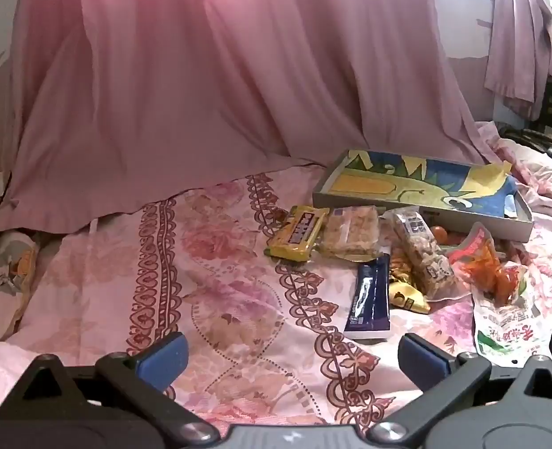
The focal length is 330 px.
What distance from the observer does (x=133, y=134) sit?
765 millimetres

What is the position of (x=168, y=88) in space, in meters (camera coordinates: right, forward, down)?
(-0.283, 0.786, -0.359)

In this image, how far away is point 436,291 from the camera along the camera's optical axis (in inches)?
14.32

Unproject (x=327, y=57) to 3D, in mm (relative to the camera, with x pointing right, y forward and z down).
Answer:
(137, 839, -471)

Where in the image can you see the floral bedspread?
(225, 303)

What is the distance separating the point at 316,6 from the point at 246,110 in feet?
1.21

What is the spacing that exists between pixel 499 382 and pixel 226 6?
94.2 cm

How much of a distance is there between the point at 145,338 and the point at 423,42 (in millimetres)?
1039

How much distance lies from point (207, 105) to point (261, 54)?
0.20 m

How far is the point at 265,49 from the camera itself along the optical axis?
779 millimetres

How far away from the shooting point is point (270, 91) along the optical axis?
79.4cm

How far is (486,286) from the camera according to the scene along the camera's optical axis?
0.37m

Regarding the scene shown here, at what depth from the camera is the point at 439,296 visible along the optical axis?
364 mm

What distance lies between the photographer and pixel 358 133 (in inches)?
34.67

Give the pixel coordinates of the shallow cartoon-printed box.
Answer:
[424, 185]

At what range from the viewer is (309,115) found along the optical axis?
840mm
